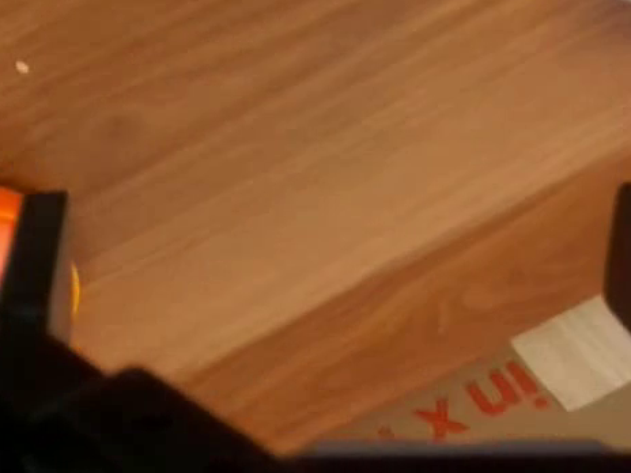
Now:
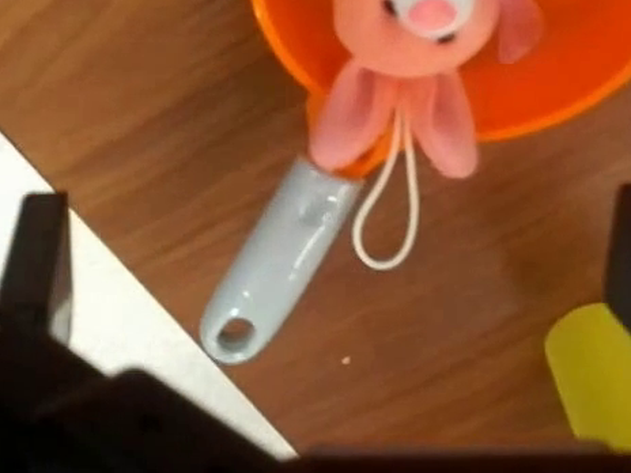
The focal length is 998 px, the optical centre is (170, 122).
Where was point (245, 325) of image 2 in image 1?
out of view
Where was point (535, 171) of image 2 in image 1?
hidden
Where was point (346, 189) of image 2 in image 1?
out of view
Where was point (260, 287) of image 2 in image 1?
out of view
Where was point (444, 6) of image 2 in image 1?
out of view
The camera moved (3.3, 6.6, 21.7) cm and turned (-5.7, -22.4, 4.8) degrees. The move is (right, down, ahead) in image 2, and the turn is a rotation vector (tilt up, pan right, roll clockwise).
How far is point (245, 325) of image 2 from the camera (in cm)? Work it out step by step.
Same point in image 1: out of view, so can't triangulate
Estimated depth ≈ 28.8 cm
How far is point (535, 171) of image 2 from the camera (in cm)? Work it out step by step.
Same point in image 1: hidden, so can't triangulate
Estimated depth ≈ 26.9 cm
